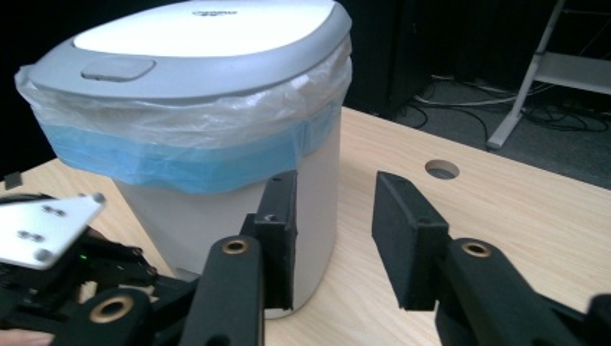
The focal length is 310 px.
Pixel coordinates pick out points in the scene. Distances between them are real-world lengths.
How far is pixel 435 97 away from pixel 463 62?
0.307m

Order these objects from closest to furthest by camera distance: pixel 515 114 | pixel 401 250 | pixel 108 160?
pixel 401 250
pixel 108 160
pixel 515 114

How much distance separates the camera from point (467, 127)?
69.39 inches

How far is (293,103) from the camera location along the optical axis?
160mm

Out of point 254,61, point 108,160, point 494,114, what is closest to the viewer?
point 254,61

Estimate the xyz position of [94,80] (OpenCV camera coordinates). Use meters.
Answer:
(-0.110, -0.048, 0.162)

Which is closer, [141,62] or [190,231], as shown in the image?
[141,62]

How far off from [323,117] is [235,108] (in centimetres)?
6.0

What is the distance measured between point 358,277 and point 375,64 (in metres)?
1.393

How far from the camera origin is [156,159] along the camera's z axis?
0.160m

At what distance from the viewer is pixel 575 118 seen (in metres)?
1.761

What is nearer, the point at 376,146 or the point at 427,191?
the point at 427,191

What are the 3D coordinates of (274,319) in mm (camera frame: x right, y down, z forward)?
(-30, 144, 306)

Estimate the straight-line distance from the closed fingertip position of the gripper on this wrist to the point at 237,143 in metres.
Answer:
0.063

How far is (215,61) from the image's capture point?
157 millimetres

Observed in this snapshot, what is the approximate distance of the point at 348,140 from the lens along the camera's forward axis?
542 mm

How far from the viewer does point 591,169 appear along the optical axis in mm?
1437

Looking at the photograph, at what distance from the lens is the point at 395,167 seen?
1.567 ft

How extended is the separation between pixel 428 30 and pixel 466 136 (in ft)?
2.008

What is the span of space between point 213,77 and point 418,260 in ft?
0.407

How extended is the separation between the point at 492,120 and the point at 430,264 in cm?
203.9

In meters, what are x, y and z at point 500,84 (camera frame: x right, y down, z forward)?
(1.259, -0.568, 2.001)

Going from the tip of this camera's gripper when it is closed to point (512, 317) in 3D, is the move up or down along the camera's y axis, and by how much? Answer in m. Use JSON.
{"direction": "down", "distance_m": 0.017}

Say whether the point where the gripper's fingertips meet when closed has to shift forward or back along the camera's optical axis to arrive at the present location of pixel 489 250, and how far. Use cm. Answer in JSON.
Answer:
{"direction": "back", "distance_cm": 4.6}

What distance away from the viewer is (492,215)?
1.288 feet

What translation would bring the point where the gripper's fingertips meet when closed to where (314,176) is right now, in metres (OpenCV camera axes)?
(-0.002, -0.004, 0.115)
